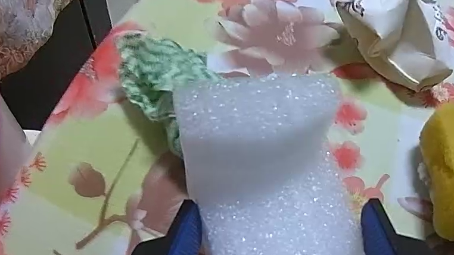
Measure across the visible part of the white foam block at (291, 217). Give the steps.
Physical span ~ 4.9 cm
Edges: (203, 234), (352, 207)
Apparent span = sqrt((352 - 203)**2 + (234 - 207)**2) = 151 px
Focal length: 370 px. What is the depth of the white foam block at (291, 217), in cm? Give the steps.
Distance = focal length * physical span / apparent span = 370 * 4.9 / 151 = 12.0 cm
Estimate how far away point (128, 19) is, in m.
0.212
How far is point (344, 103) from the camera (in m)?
0.201
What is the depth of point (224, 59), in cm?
20.5
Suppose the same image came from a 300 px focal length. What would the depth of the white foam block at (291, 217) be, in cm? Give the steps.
Distance = focal length * physical span / apparent span = 300 * 4.9 / 151 = 9.7 cm
